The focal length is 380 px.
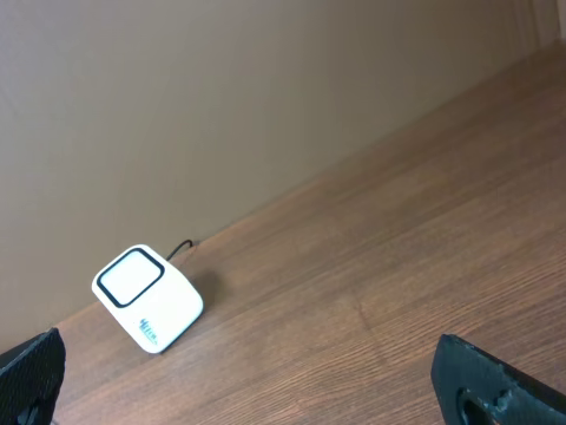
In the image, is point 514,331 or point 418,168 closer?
point 514,331

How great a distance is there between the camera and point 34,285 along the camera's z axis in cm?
61.7

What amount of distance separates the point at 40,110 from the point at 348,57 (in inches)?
17.79

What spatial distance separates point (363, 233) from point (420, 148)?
0.181 meters

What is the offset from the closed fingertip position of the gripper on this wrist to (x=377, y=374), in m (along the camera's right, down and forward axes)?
(0.078, 0.085, 0.194)

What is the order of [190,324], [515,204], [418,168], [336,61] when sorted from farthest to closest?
[336,61] > [418,168] > [190,324] > [515,204]

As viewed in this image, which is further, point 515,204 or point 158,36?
point 158,36

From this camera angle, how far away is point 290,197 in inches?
24.10

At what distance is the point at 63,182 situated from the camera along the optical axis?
55.8 cm

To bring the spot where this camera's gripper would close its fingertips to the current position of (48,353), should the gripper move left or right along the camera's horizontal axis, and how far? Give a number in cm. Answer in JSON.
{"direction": "left", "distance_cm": 4.5}

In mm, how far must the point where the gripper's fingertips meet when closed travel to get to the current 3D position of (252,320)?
322

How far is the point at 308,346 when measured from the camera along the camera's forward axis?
1.121 feet

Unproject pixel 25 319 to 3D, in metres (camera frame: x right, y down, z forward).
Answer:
(-0.459, 0.191, 0.639)

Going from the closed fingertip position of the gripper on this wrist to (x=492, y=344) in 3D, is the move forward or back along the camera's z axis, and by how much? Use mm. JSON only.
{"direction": "forward", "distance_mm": 176}

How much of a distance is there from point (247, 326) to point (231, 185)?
0.895ft

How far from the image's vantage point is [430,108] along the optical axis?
63.2 centimetres

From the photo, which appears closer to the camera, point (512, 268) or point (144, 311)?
point (512, 268)

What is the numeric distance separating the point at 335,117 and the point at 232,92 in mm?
165

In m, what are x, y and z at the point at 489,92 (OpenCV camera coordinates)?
(0.301, -0.176, 0.585)

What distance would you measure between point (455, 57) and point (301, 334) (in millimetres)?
496

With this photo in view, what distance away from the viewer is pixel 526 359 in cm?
25.2

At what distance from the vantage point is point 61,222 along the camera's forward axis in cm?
58.3

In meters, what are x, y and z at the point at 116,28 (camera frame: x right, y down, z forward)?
(-0.224, -0.247, 0.492)

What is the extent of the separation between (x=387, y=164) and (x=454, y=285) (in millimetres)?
262

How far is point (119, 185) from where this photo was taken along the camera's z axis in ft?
1.899

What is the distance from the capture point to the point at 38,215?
1.871 ft

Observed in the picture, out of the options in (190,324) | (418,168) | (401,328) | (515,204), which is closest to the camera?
(401,328)
